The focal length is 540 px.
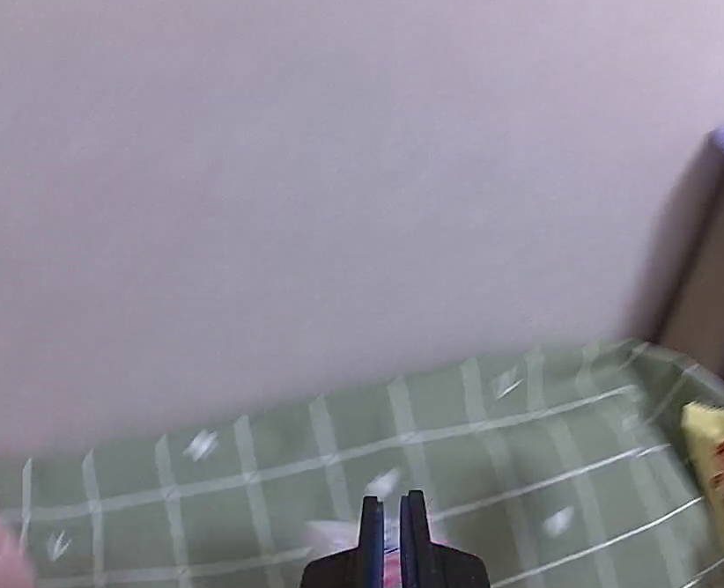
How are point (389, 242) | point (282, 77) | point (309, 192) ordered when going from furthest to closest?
point (389, 242), point (309, 192), point (282, 77)

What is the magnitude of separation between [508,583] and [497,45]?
0.28m

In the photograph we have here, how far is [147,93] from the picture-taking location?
199 mm

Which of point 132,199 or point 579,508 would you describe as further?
point 579,508

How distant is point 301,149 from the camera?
0.24 m

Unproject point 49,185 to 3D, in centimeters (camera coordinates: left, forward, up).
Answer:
(13.2, 20.2, 5.1)

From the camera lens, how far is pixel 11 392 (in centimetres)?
24.2

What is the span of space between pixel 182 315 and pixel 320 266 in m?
0.07

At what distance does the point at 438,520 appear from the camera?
0.28 metres

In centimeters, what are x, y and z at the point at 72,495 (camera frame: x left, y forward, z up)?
(16.7, 26.3, -10.8)

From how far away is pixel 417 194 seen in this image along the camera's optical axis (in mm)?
270

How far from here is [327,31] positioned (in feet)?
0.69

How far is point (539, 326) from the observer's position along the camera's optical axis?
352 mm

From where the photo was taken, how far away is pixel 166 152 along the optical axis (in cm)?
21.6

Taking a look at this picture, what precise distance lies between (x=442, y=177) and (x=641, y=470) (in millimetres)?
223

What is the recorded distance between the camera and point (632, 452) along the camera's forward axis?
31.3 cm

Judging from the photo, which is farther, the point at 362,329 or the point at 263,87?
the point at 362,329

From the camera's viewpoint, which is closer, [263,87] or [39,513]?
[263,87]

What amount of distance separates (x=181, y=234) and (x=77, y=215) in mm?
50

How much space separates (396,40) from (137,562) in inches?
11.28

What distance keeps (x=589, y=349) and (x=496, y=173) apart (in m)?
0.15

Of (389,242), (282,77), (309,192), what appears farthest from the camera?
(389,242)

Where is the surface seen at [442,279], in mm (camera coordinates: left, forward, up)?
(-45, 303, 9)
